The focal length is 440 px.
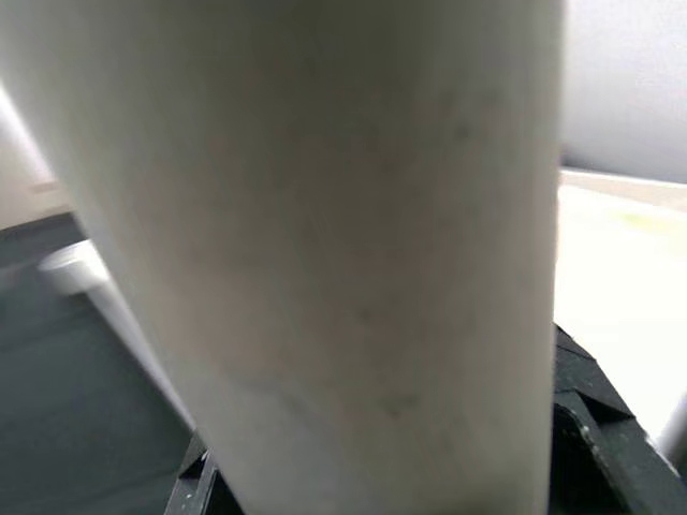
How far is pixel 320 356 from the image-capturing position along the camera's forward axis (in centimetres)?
5.0

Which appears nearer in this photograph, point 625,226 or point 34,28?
point 34,28

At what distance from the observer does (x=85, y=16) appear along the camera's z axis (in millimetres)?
39

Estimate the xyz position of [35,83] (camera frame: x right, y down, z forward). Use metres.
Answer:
(-0.031, -0.017, 0.043)

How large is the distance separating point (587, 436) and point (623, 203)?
0.865 feet

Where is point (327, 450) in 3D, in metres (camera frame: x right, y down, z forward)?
(-0.002, 0.026, 0.056)

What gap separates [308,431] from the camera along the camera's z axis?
0.055 m

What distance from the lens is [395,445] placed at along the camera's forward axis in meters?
0.056

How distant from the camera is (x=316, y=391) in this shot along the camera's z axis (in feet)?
0.171

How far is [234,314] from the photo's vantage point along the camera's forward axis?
49mm

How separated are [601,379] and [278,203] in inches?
2.26

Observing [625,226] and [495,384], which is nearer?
[495,384]

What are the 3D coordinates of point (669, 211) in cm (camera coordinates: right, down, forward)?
(19.3, -2.5, 25.6)

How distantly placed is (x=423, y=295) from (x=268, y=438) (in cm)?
2.9

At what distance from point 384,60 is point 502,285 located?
2.9 cm

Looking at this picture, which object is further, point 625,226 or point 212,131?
point 625,226

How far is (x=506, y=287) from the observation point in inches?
2.02

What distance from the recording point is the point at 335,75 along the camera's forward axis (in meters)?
0.039

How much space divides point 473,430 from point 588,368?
0.080ft

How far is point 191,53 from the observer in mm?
39

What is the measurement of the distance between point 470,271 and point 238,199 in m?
0.026
